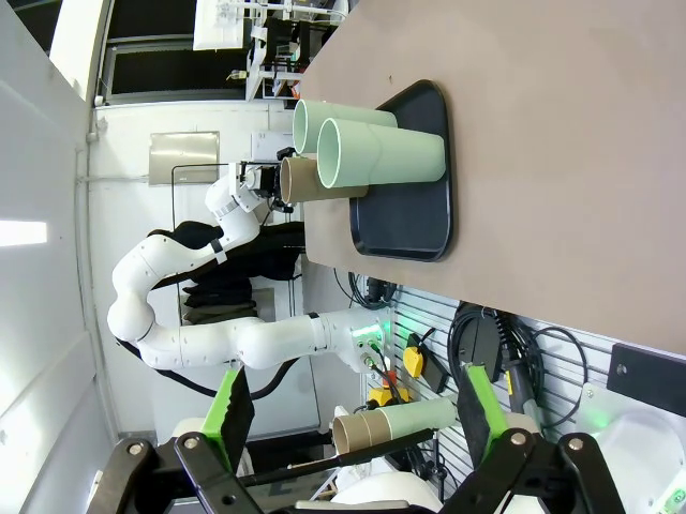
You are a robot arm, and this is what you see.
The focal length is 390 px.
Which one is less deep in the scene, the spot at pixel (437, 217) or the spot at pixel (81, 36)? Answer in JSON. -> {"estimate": "spot at pixel (437, 217)"}
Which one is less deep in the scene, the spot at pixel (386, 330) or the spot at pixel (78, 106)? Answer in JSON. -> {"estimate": "spot at pixel (386, 330)"}
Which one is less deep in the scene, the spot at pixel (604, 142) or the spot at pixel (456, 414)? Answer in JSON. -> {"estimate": "spot at pixel (604, 142)"}
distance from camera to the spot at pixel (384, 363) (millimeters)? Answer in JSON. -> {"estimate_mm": 971}
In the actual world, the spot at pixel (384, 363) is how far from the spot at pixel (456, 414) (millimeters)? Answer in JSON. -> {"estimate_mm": 255}
